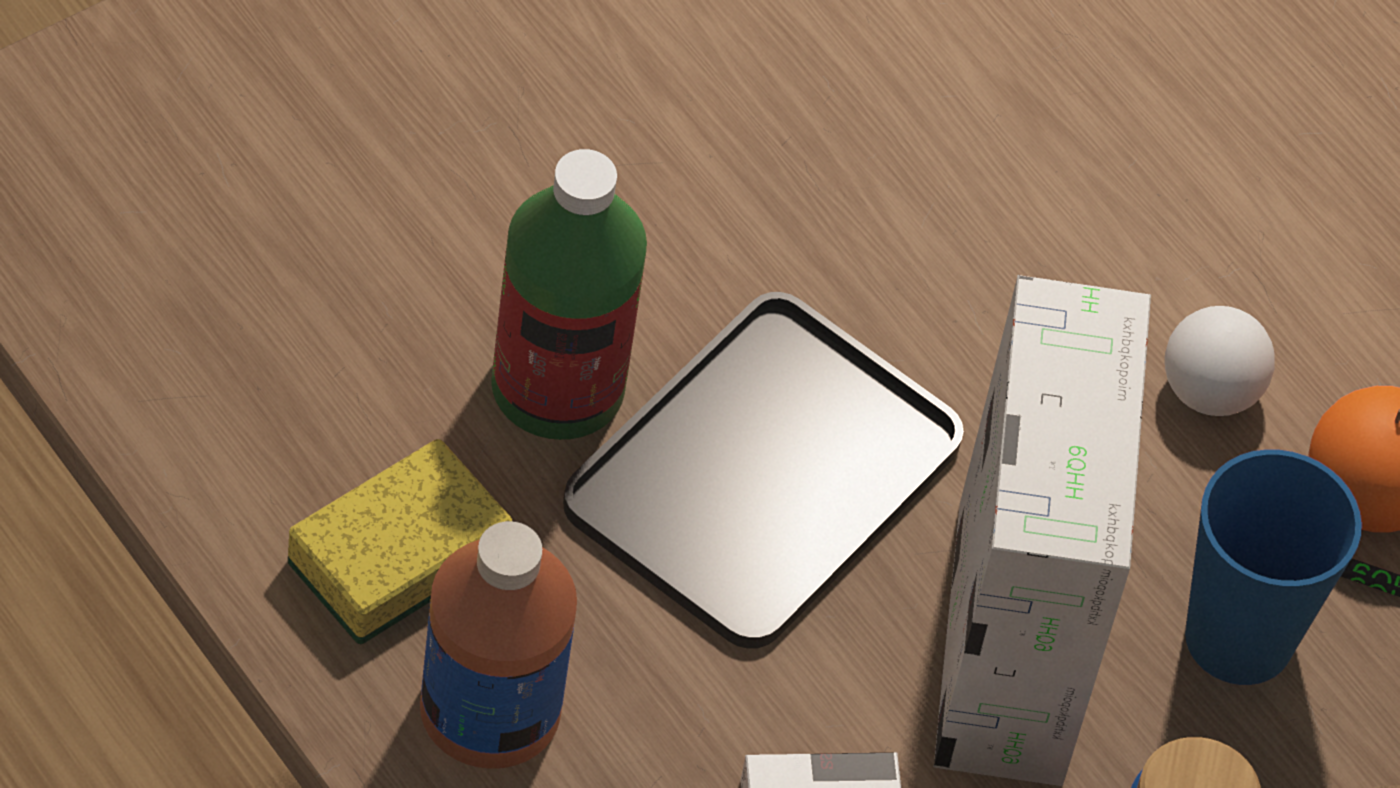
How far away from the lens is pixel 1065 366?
2.48 metres

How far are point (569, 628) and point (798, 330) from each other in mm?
295

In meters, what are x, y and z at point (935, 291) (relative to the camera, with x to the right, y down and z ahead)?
(0.124, -0.054, 2.753)

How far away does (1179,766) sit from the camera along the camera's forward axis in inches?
98.02

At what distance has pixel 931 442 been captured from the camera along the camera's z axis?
269.5 centimetres

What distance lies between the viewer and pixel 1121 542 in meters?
2.43

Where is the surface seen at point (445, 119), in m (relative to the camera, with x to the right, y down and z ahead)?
(-0.135, -0.146, 2.785)

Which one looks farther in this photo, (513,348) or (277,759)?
(277,759)

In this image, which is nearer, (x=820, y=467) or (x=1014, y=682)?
(x=1014, y=682)

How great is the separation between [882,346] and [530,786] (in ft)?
1.07

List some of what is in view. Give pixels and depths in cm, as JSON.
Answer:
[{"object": "ball", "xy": [1219, 360], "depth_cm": 268.2}, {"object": "tray", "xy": [763, 469], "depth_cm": 267.6}]

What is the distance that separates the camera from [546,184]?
2.77 meters

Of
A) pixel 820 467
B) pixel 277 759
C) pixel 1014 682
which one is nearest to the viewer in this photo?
pixel 1014 682

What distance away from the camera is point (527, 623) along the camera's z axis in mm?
2479

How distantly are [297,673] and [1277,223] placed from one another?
595 mm

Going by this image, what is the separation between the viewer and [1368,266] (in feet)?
9.15

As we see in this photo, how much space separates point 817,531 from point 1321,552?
0.836ft

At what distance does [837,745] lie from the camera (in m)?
2.59
